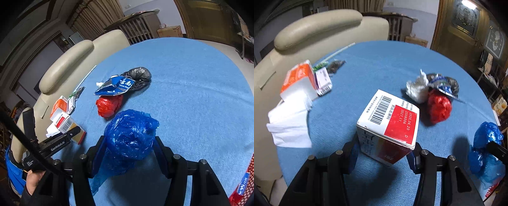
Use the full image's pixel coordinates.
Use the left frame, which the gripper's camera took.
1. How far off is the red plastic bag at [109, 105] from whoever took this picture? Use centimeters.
21.7 centimeters
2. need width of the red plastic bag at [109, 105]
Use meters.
0.060 meters
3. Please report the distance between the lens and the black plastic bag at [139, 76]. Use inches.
9.2 inches
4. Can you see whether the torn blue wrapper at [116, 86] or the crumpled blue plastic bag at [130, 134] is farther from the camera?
the torn blue wrapper
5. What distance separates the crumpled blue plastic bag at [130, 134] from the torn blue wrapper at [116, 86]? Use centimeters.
14.8 centimeters
